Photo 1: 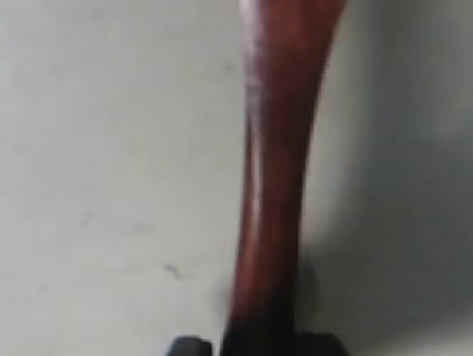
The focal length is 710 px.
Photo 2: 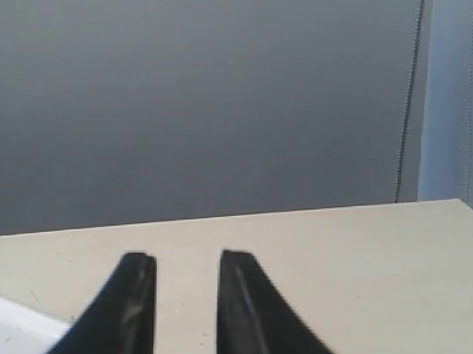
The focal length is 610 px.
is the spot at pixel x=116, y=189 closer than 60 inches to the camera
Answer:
Yes
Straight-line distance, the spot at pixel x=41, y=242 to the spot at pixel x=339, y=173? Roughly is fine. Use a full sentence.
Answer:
The 3D distance between the spot at pixel x=41, y=242 and the spot at pixel x=339, y=173 comes to 21 inches.
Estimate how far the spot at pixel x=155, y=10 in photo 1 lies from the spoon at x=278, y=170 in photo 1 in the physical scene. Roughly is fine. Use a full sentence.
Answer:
The vector from the spoon at x=278, y=170 in photo 1 to the spot at pixel x=155, y=10 in photo 1 has a length of 1 inch.
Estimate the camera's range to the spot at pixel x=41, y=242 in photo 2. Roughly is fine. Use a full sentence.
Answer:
Looking through the camera, the spot at pixel x=41, y=242 in photo 2 is about 27 inches away.
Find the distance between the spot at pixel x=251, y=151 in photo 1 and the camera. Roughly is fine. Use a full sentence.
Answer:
Measured from the camera, the spot at pixel x=251, y=151 in photo 1 is 4 inches away.
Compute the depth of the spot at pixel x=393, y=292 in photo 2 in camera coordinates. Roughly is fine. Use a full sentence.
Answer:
Measured from the camera, the spot at pixel x=393, y=292 in photo 2 is 23 inches away.
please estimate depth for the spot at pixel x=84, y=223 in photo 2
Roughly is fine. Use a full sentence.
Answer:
Relative to the camera, the spot at pixel x=84, y=223 in photo 2 sits at a depth of 38 inches.
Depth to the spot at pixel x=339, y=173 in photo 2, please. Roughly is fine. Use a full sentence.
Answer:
The spot at pixel x=339, y=173 in photo 2 lies at roughly 40 inches from the camera.
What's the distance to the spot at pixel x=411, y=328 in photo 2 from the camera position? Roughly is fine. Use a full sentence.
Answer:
The depth of the spot at pixel x=411, y=328 in photo 2 is 21 inches.
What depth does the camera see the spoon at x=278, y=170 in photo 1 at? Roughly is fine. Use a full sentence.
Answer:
The distance from the camera to the spoon at x=278, y=170 in photo 1 is 4 inches.
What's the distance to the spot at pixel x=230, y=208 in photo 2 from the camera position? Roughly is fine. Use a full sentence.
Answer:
Seen from the camera, the spot at pixel x=230, y=208 in photo 2 lies at a depth of 40 inches.
